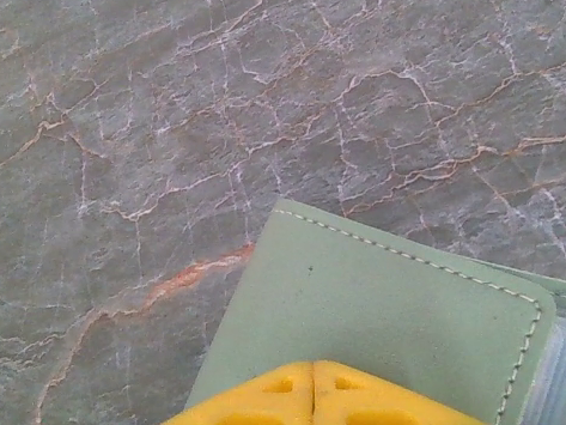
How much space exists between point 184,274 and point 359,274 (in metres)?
0.050

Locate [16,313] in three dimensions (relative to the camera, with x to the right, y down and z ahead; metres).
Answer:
(-0.078, 0.029, 0.141)

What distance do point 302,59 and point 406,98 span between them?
34 millimetres

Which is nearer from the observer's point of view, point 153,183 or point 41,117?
point 153,183

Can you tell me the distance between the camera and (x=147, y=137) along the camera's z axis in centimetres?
14.5

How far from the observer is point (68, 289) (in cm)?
13.6

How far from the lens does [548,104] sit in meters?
0.098

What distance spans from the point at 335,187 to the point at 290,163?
0.049ft

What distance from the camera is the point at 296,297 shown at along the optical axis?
96 millimetres

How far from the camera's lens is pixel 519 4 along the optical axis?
0.357 ft

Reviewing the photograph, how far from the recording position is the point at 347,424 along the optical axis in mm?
69

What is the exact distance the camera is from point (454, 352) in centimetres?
8.1

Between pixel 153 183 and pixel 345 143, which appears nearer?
pixel 345 143

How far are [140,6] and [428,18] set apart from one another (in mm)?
106

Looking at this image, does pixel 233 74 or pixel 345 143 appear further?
pixel 233 74

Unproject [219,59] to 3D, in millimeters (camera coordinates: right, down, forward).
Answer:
(-19, -47, 144)

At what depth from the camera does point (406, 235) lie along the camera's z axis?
101 millimetres

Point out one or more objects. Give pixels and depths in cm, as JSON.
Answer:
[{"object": "card holder", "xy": [382, 321], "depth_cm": 8.8}]
